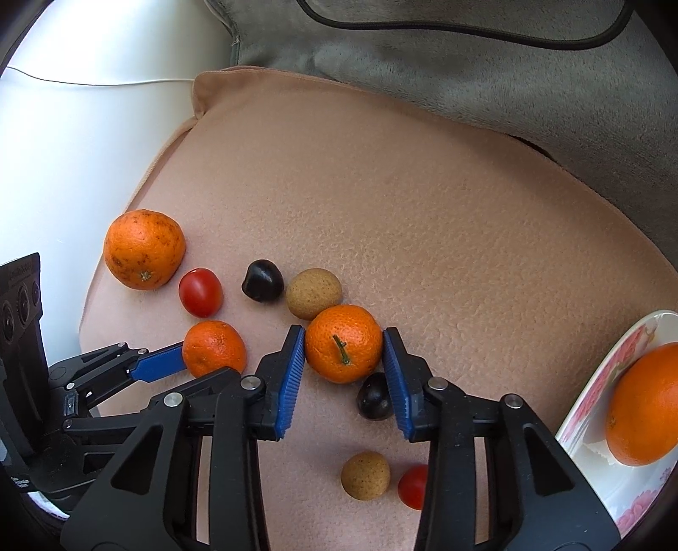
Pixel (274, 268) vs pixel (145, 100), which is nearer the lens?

pixel (274, 268)

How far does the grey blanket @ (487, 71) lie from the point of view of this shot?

about 9.7 cm

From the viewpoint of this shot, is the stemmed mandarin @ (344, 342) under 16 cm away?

yes

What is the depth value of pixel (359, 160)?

about 16.3 cm

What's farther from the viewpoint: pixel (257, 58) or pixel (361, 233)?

pixel (257, 58)

